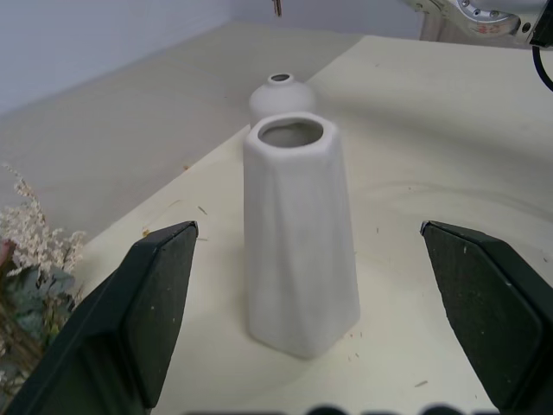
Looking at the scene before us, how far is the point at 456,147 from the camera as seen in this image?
395 millimetres

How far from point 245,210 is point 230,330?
0.353 feet

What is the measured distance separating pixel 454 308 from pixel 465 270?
0.47 inches

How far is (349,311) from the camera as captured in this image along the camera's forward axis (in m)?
0.22

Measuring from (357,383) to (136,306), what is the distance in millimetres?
183

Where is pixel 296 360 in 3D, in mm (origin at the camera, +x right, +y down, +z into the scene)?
(13, 97, 218)

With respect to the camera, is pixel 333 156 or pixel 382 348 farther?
pixel 382 348

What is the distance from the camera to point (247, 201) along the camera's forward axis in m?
0.17

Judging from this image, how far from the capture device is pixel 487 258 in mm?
74

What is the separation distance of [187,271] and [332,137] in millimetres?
88

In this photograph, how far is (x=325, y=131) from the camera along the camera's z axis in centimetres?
15.3

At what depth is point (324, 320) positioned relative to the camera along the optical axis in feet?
0.66

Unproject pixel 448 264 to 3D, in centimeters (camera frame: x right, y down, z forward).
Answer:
(4.6, 1.5, 9.0)

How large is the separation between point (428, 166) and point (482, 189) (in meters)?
0.06

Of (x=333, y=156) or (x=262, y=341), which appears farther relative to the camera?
(x=262, y=341)

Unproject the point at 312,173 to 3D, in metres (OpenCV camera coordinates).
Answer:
(0.015, -0.016, 0.147)

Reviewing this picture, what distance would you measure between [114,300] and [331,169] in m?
0.11

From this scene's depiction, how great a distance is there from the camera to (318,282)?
180mm

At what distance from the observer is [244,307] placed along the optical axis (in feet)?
0.82

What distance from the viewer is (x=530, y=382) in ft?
0.21

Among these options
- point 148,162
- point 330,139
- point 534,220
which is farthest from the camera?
point 148,162

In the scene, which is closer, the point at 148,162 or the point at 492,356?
the point at 492,356

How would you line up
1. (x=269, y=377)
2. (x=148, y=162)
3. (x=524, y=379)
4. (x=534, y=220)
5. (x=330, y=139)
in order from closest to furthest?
(x=524, y=379), (x=330, y=139), (x=269, y=377), (x=534, y=220), (x=148, y=162)
